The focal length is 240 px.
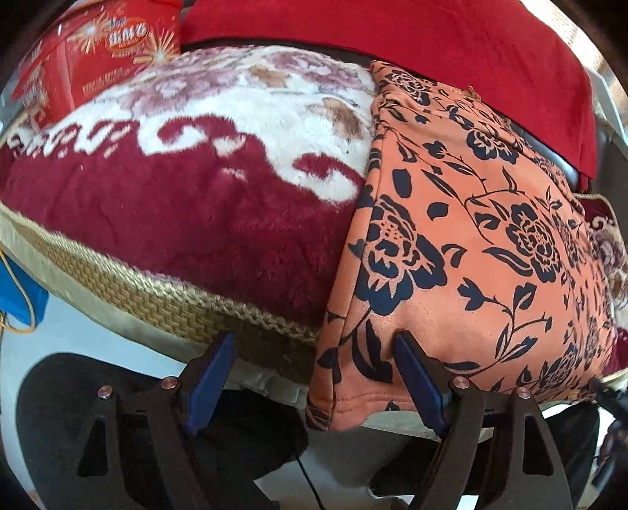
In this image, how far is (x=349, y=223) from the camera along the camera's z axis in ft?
0.420

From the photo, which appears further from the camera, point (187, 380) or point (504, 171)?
point (504, 171)

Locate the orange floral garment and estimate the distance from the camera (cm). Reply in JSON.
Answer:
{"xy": [463, 219], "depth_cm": 14.0}

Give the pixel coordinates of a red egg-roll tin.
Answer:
(98, 55)

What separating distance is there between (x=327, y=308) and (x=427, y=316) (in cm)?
5.0

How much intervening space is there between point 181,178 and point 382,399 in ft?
0.548

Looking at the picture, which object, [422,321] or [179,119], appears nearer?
[422,321]

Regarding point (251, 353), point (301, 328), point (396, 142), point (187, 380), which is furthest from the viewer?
point (396, 142)

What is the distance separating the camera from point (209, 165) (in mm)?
121

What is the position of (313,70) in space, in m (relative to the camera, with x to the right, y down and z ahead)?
(0.001, -0.253, 0.229)

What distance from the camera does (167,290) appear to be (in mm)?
115

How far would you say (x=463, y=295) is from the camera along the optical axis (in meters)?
0.114

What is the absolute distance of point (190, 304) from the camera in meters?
0.130

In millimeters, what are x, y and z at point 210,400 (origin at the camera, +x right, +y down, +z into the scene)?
(-37, 48, 72)

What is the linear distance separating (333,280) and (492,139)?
0.719 feet

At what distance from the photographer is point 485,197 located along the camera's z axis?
0.155 metres

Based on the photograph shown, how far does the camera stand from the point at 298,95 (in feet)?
0.597

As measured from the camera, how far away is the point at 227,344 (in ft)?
0.323

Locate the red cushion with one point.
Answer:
(393, 35)

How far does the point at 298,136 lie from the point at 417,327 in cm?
14.3

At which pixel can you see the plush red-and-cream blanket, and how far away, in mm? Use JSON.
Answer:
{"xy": [188, 188], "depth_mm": 114}
